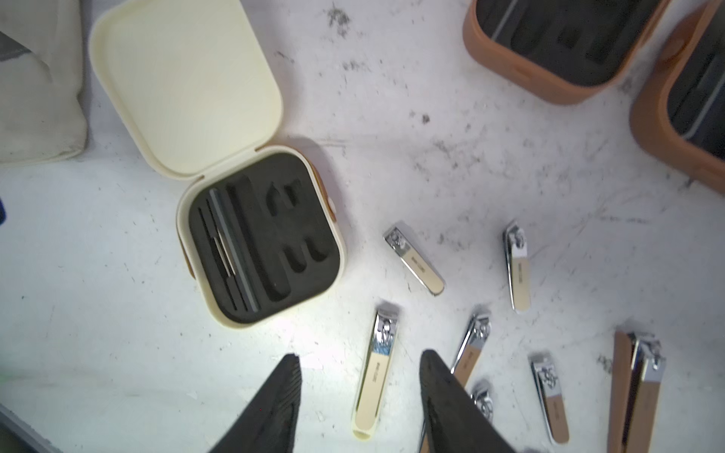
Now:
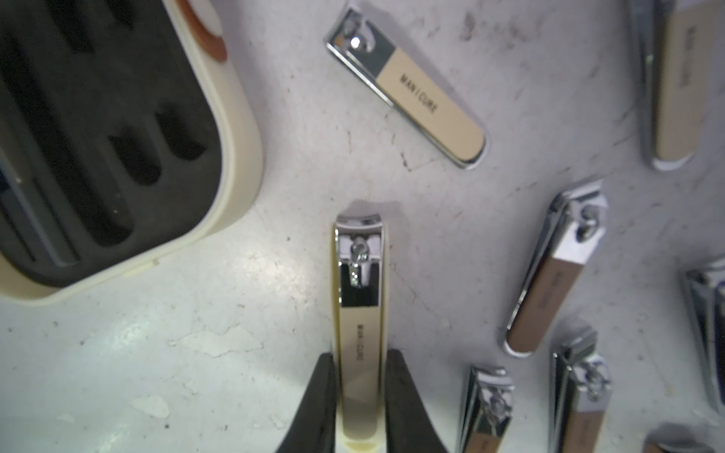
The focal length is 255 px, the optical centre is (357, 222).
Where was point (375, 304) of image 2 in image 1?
[388, 353]
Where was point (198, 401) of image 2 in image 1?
hidden
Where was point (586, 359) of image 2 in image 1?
[483, 398]
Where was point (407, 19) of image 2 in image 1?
[417, 231]
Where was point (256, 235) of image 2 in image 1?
[333, 308]
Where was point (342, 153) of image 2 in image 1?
[381, 278]
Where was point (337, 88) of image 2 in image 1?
[384, 251]
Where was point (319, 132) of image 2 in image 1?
[373, 268]
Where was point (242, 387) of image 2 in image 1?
[305, 390]
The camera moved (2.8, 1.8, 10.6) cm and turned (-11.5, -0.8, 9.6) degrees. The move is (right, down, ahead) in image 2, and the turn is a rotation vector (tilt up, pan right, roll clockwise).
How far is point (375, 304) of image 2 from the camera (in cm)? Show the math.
Match in image 1: (388, 353)
Lens distortion: small, but non-square pixels can throw off triangulation
Depth ≈ 7.8 cm
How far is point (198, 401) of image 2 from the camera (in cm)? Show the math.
Match in image 1: hidden, so can't triangulate
Depth ≈ 11.0 cm
